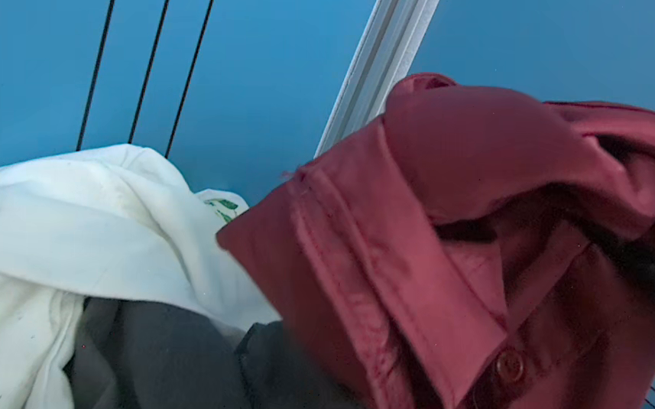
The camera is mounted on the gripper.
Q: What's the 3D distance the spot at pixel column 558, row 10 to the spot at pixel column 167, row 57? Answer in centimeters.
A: ~33.6 cm
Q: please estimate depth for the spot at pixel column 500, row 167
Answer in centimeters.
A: ~15.1 cm
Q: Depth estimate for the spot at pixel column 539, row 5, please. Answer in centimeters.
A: ~44.1 cm
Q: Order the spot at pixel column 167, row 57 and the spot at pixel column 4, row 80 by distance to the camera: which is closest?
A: the spot at pixel column 4, row 80
